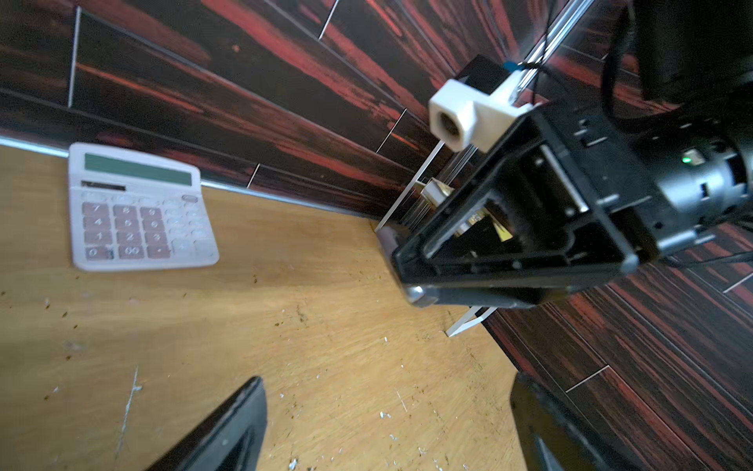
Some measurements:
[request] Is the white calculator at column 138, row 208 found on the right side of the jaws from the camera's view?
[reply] no
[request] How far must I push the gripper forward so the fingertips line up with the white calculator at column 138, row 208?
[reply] Close to 0.220 m.
